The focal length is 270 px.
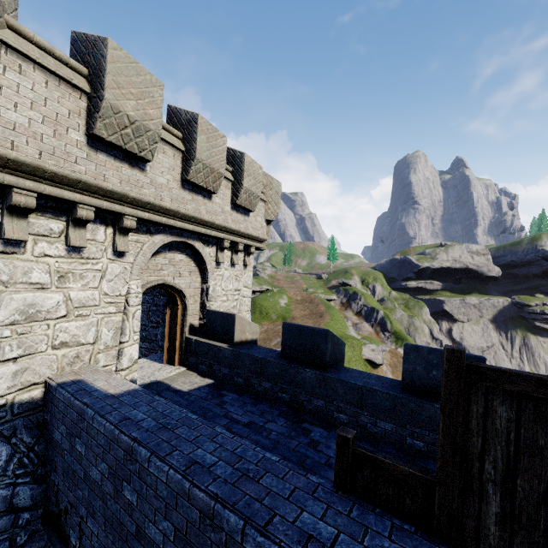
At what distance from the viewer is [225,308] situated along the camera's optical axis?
10867 mm

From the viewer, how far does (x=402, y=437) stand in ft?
17.7

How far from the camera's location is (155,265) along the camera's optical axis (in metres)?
8.12

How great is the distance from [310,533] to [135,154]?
23.0 ft

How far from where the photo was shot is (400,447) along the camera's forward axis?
539cm

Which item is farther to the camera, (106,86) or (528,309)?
(528,309)

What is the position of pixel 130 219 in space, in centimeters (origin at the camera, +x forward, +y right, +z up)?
(645, -337, 128)

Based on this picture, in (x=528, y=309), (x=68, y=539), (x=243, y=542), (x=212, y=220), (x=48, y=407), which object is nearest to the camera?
(x=243, y=542)

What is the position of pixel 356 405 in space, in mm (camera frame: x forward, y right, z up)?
(5891, 1776, -2826)

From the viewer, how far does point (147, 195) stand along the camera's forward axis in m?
6.69

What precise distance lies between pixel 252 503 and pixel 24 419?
198 inches

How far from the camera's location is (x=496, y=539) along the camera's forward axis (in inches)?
88.9

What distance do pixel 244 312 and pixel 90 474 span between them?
27.3ft

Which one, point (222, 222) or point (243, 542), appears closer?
point (243, 542)

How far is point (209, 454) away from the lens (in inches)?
133

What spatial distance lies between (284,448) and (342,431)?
277 centimetres

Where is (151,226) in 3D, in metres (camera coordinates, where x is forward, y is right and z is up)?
(7.42, -3.33, 1.29)

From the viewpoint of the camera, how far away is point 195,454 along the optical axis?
11.1 feet

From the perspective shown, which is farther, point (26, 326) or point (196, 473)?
point (26, 326)

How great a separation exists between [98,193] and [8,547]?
6322mm

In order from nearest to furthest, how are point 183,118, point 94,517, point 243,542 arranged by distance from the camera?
1. point 243,542
2. point 94,517
3. point 183,118

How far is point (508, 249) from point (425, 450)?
8521 cm

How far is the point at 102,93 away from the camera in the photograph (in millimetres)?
5125
